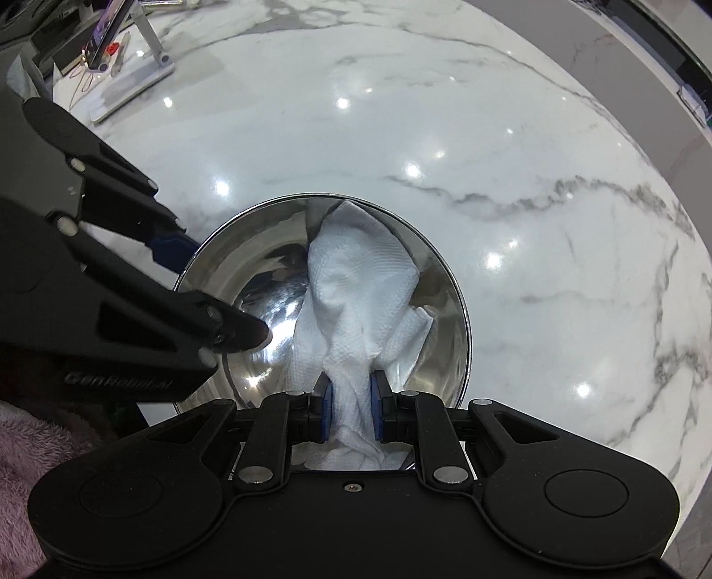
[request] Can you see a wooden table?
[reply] No.
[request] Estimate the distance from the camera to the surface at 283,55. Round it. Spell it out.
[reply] Thirty centimetres.
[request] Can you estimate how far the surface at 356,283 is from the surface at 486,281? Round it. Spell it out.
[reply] Fourteen centimetres.
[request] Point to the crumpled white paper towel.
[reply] 356,285
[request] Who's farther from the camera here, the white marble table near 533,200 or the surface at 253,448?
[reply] The white marble table near 533,200.
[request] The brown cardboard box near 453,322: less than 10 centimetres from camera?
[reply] No brown cardboard box visible.
